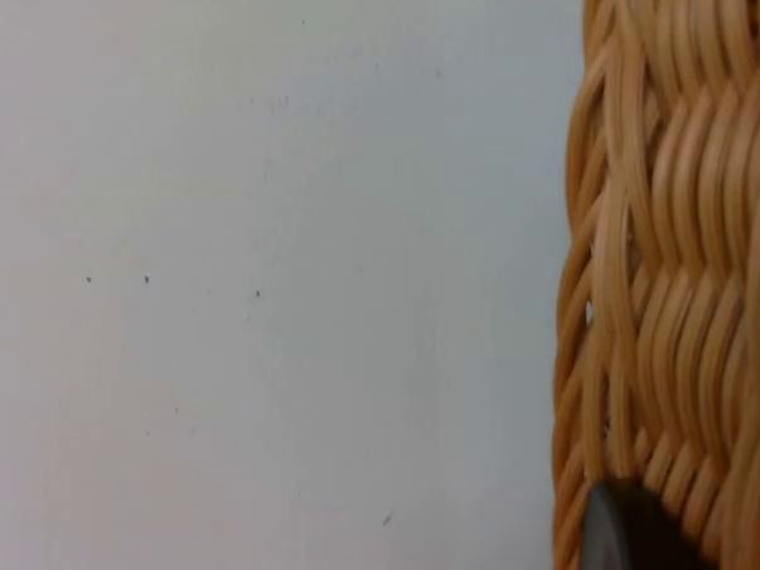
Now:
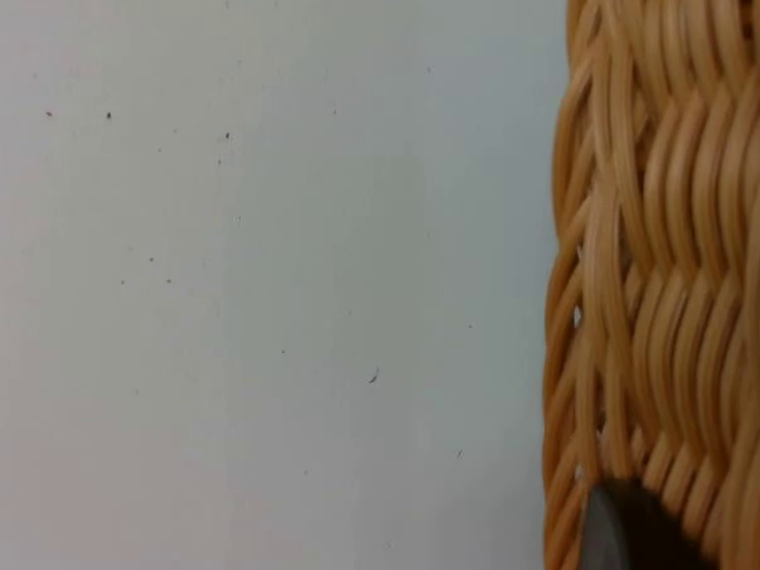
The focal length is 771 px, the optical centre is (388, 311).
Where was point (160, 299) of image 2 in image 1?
[197, 442]
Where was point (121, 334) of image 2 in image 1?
[156, 477]
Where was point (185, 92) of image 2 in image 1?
[236, 243]
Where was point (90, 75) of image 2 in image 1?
[147, 227]
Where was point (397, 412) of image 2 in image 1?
[423, 555]
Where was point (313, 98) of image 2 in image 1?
[356, 247]
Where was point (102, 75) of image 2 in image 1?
[159, 227]
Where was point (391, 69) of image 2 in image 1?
[431, 219]
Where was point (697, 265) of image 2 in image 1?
moved
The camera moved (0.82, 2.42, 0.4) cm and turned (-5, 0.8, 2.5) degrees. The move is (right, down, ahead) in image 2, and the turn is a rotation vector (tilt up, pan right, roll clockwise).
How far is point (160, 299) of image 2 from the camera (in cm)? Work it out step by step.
In image 1: (197, 442)
Lens distortion: small
With the camera's turn undone = (197, 442) rotated by (5, -0.8, -2.5) degrees = (192, 382)
Shift in y = 382 - 299 = 83 px
Pixels from centre = 382 - 311 = 71 px
Depth = (focal length * move down - pixels from centre * move ahead) / shift = (771 * 2.42 - 71 * 0.4) / 83 = (1865.82 - 28.4) / 83 = 1837.42 / 83 = 22.1 cm
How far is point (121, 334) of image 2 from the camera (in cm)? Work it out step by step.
In image 1: (156, 477)
Lens distortion: small
With the camera's turn undone = (156, 477) rotated by (5, -0.8, -2.5) degrees = (154, 418)
Shift in y = 418 - 334 = 84 px
Pixels from centre = 418 - 311 = 107 px
Depth = (focal length * move down - pixels from centre * move ahead) / shift = (771 * 2.42 - 107 * 0.4) / 84 = (1865.82 - 42.8) / 84 = 1823.02 / 84 = 21.7 cm
